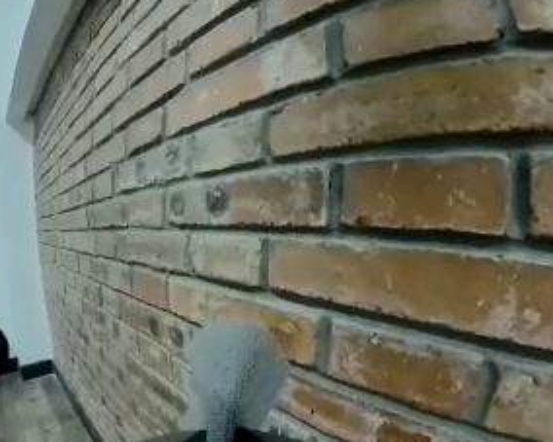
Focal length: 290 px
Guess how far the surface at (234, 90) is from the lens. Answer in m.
0.293 meters
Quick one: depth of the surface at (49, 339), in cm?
124.2 centimeters
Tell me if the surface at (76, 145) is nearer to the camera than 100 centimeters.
Yes
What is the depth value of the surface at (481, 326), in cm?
15.7 centimeters
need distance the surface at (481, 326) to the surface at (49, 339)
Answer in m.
1.853 meters
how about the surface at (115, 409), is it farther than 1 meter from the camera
No
